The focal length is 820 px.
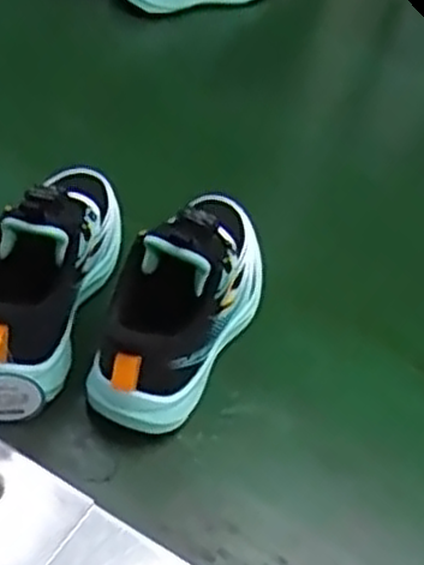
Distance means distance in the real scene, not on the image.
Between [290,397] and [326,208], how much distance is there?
67.3 cm

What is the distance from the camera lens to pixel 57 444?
0.519m

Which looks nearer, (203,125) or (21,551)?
(21,551)

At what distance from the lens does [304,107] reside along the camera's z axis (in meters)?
1.154

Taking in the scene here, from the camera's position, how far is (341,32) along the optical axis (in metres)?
1.106

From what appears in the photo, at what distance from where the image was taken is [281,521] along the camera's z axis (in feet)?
1.678

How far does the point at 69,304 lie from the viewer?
0.531 meters

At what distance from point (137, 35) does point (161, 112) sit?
3.23 inches

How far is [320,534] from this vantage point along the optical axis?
0.508 metres

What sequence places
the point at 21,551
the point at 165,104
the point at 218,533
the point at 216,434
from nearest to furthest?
the point at 21,551 < the point at 218,533 < the point at 216,434 < the point at 165,104

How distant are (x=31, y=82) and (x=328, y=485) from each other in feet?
1.560

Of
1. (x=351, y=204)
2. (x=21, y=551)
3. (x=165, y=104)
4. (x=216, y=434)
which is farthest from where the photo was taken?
(x=351, y=204)

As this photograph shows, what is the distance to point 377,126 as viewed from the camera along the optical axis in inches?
46.10

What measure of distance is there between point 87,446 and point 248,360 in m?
0.135

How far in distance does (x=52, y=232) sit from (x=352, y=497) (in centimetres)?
25.9

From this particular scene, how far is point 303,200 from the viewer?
1214 mm

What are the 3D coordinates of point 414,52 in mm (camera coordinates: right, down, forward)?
(263, -296, 1122)

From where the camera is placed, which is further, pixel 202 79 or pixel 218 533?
pixel 202 79

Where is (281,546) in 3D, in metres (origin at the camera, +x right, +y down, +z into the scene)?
(0.044, 0.165, 0.498)

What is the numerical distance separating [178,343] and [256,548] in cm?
13.6

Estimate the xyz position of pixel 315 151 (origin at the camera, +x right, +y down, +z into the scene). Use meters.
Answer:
(0.144, -0.180, 1.185)

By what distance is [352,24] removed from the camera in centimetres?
110.1
